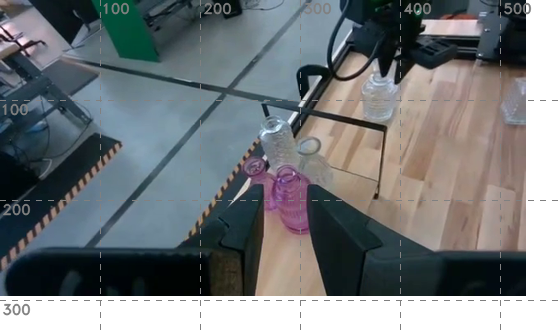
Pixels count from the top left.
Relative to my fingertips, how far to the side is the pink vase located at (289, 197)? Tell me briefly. Close to 24 mm right.
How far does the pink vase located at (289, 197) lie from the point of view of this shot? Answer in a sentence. The pink vase located at (289, 197) sits about 371 mm away.
